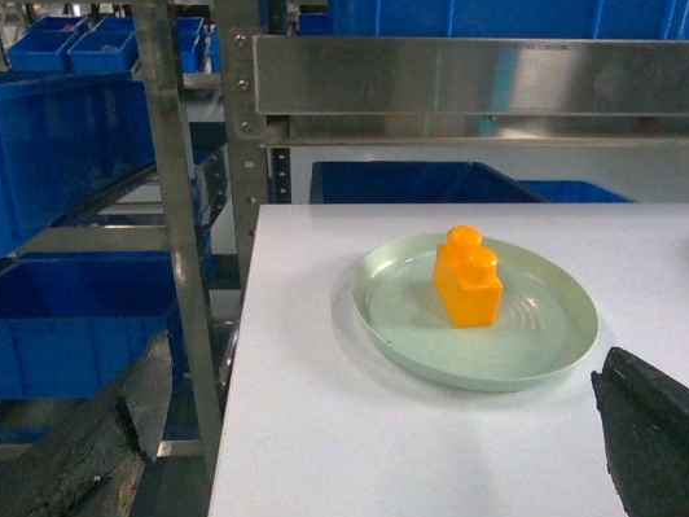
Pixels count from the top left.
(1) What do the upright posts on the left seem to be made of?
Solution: They seem to be made of metal.
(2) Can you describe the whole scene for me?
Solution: A white tabletop holds a round, pale green plate with a small orange block on it. Behind and to the left are metal frames and a number of blue bins. Two dark gripper fingers reach in from the lower corners.
(3) Would the point located at (169, 130) be farther from the viewpoint than point (355, 447)? Answer yes or no.
Solution: Yes
(4) Point (684, 287) vs point (639, 471): is the first one farther from the camera? Answer yes or no.
Solution: Yes
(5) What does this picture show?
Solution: An orange block with two round studs sits on a pale green plate on a white table, with dark gripper fingers at the lower edges and blue bins behind.
(6) What is the depth value of point (564, 57), in metres?
Solution: 0.478 meters
